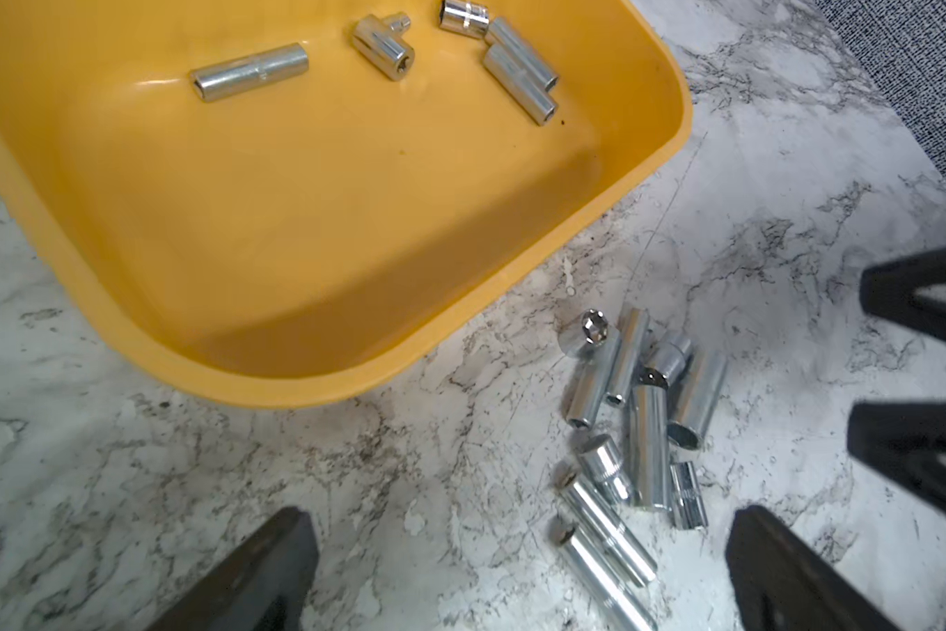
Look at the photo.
If you crop this photo a little at a time from the top edge, which of the long socket at (649,462) or the short socket at (464,18) gets cut off first?
Answer: The short socket
If a waterline drawn on the image rose steadily from its bottom edge, which of the chrome socket at (237,76) or the long socket at (649,462) would it reach first?
Answer: The long socket
Which vertical edge of the picture, left or right, is furthest from the chrome socket at (237,76)?
Answer: Right
Measuring how far the long socket at (649,462) is from the chrome socket at (237,76), with the tape's end hooked on the chrome socket at (237,76), which way does the tape run across the photo: left or right?
Answer: Right
To line the short socket at (464,18) up vertically with the long socket at (649,462) in the picture, must the short socket at (464,18) slide to the right?
Answer: Yes
